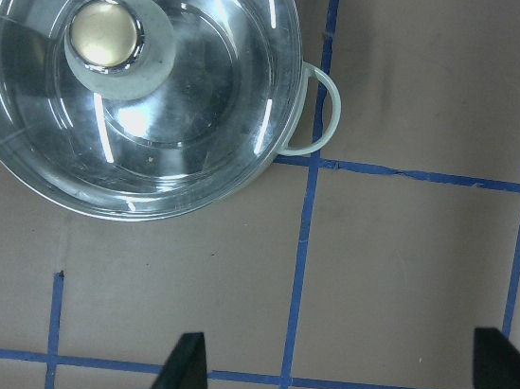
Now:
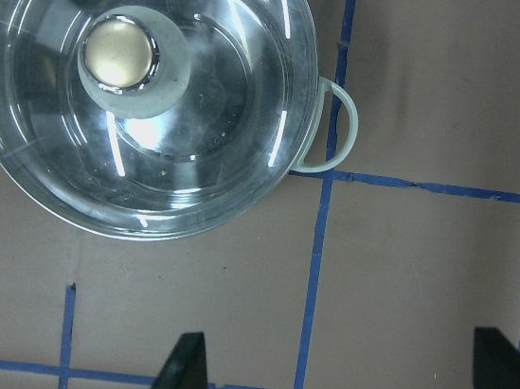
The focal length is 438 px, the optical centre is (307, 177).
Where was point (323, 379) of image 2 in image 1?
[310, 364]
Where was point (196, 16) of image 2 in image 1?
[183, 5]
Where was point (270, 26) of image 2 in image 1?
[254, 13]
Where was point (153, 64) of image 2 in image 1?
[138, 45]
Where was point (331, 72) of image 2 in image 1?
[317, 61]
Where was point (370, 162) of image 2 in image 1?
[355, 150]
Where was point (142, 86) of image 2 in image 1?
[128, 66]
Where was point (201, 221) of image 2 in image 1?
[187, 203]
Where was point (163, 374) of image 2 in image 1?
on the gripper
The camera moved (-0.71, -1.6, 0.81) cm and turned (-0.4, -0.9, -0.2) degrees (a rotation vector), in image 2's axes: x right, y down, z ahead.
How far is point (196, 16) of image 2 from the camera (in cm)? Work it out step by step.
Same point in image 1: (183, 5)
Lens distortion: small
Without the rotation = (183, 5) rotated by (0.4, 0.9, 0.2) degrees = (191, 2)
Disparity in y = 2 - 16 = -14 px
Pixels from centre = 2 - 177 = -175 px
Depth = (focal length * move down - pixels from centre * move ahead) / disparity = (438 * (-1.6) - (-175) * 0.81) / (-14) = (-700.8 - (-141.75)) / (-14) = -559.05 / (-14) = 39.9 cm
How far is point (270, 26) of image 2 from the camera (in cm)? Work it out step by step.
Same point in image 1: (254, 13)
Lens distortion: small
Without the rotation = (254, 13) rotated by (0.4, 0.9, 0.2) degrees = (261, 10)
Disparity in y = 10 - 26 = -16 px
Pixels from centre = 10 - 177 = -167 px
Depth = (focal length * move down - pixels from centre * move ahead) / disparity = (438 * (-1.6) - (-167) * 0.81) / (-16) = (-700.8 - (-135.27)) / (-16) = -565.53 / (-16) = 35.3 cm
